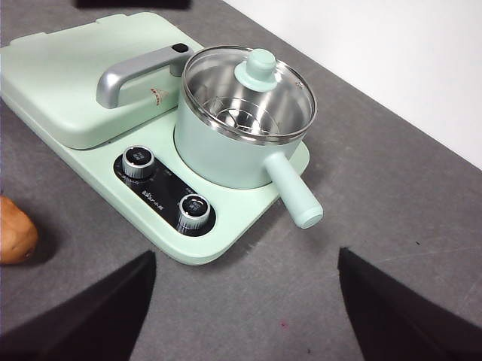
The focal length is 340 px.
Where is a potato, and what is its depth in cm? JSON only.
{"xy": [19, 232], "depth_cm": 31.3}
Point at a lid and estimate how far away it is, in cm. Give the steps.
Location: (246, 94)
Edge pixels: (244, 140), (255, 50)
Size in the image = √((255 − 244)² + (140 − 50)²) = 91 px
True size ≈ 9.7 cm
Depth = focal length × true size / size in the image = 340 × 9.7 / 91 = 36.2 cm
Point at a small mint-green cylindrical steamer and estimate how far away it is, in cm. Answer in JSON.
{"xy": [224, 137], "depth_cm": 34.2}
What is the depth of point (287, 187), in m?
0.346
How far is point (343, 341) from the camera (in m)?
0.384
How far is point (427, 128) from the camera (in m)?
0.698
